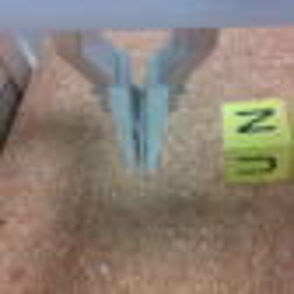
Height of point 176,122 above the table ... 0.0 cm
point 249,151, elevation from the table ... 3.1 cm
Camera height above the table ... 19.3 cm
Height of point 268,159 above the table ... 2.4 cm
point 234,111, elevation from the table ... 3.5 cm
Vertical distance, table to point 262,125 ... 3.4 cm
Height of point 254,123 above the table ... 3.5 cm
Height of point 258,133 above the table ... 3.4 cm
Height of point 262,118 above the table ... 3.5 cm
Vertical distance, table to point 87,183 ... 0.0 cm
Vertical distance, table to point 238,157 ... 2.6 cm
